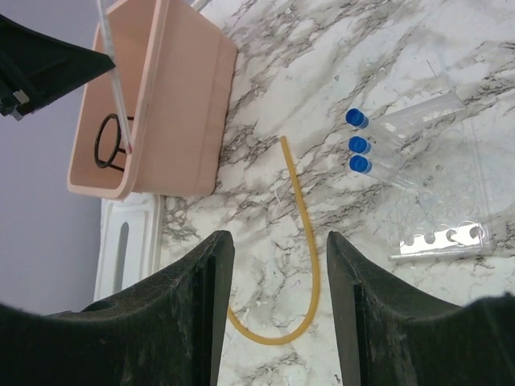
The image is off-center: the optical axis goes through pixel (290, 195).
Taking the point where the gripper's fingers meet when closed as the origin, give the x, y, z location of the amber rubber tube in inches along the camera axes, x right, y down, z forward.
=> (-0.1, 5.8, 9.9)
